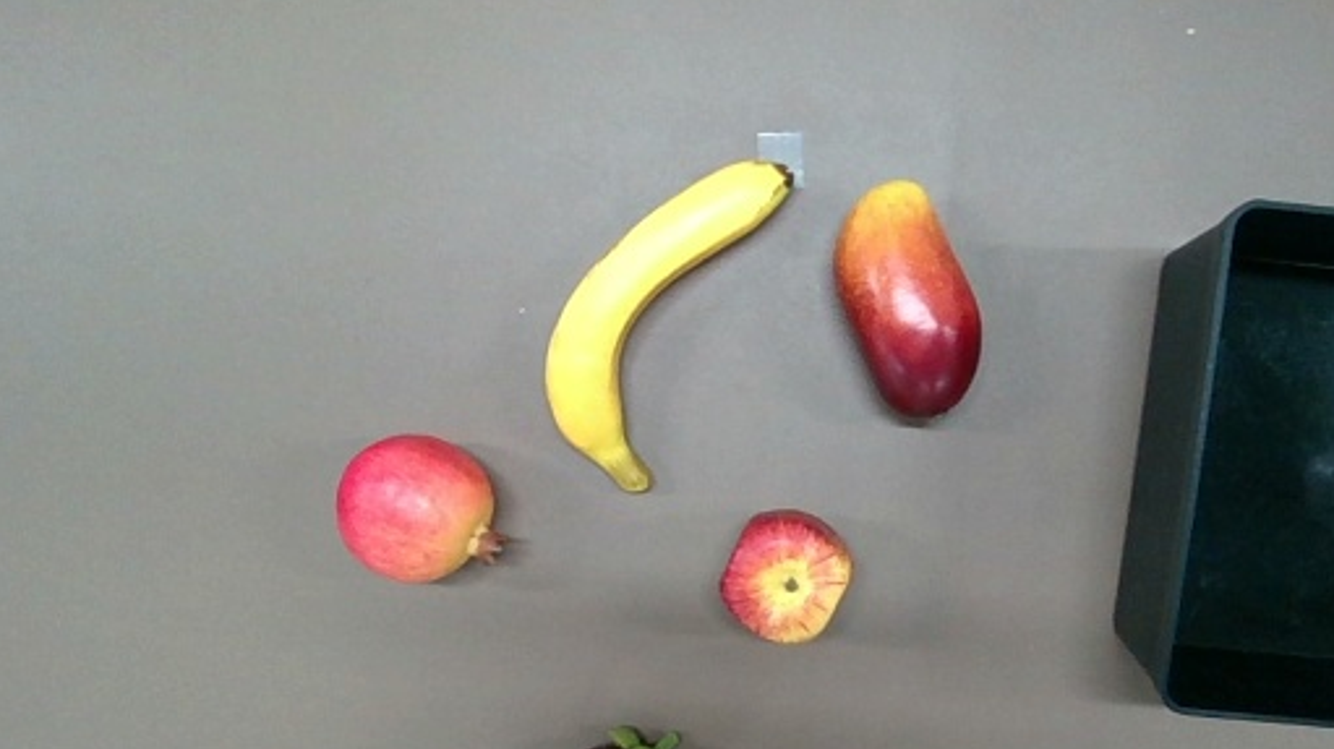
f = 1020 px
1. With the gripper opened to 4.7 centimetres, will the small red apple at (x=789, y=572) fit between the fingers?
No
2. camera to the small red apple at (x=789, y=572) distance pls
In centimeters, please.
Around 51 centimetres
